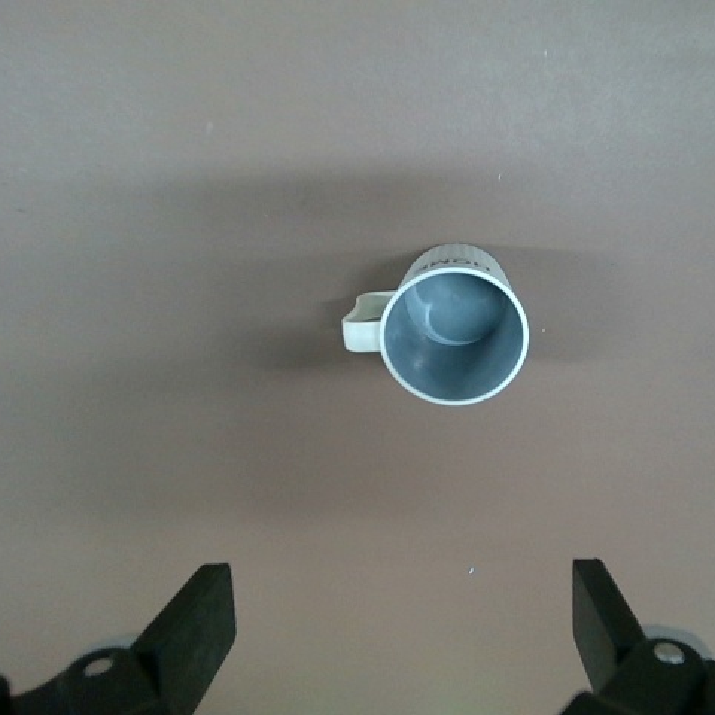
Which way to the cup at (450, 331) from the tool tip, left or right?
Right!
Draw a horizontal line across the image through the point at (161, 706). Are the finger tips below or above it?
Above.
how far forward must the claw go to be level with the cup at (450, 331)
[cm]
Approx. 26.3 centimeters.
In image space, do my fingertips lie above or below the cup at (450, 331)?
Below.
